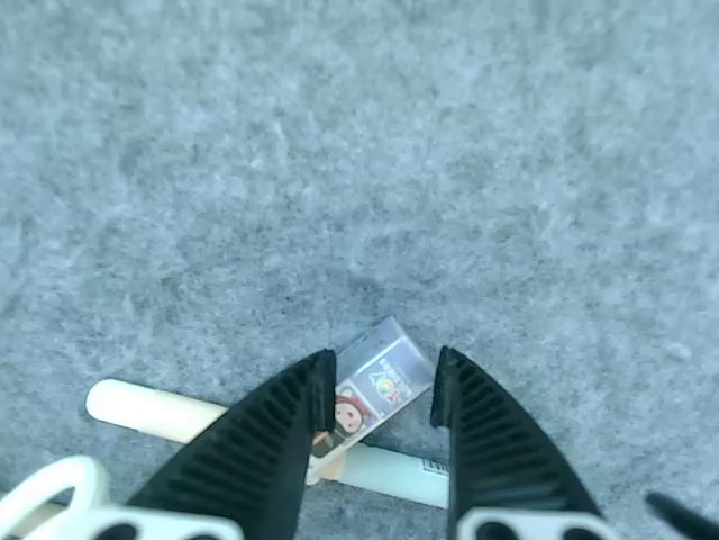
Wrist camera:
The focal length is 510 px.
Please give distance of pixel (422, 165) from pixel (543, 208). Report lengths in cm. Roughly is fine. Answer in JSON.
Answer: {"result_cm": 3}
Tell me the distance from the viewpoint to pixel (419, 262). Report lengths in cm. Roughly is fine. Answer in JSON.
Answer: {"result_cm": 13}
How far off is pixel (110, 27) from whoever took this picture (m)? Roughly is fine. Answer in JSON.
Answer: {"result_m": 0.11}
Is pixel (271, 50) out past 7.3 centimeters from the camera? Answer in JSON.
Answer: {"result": true}
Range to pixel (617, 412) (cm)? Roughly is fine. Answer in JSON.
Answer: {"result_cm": 15}
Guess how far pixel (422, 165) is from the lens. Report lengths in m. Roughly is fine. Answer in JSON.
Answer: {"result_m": 0.12}
